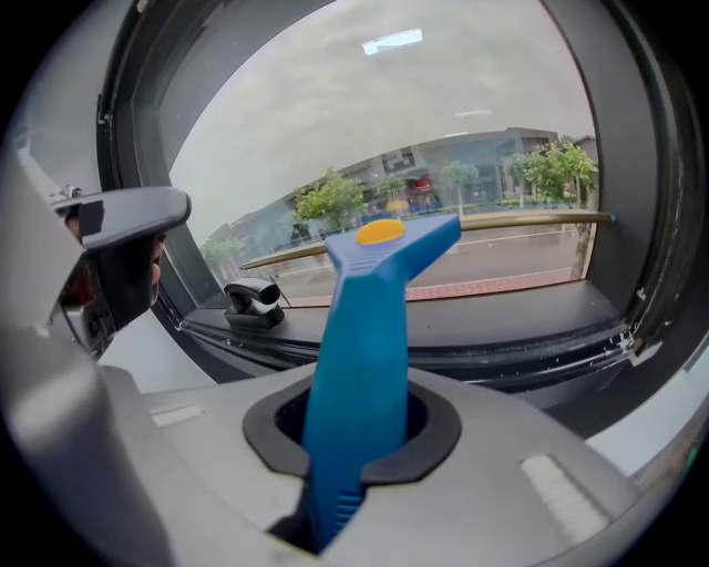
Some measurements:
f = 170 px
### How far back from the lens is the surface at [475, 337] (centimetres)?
It's roughly 10.3 centimetres from the lens.

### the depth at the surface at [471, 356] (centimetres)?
Depth: 9.7 centimetres.

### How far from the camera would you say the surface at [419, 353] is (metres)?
Its depth is about 0.114 metres.

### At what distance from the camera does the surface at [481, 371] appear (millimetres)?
Roughly 92 millimetres from the viewpoint.

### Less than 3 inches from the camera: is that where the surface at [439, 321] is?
No.

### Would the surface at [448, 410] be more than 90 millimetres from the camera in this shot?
No.

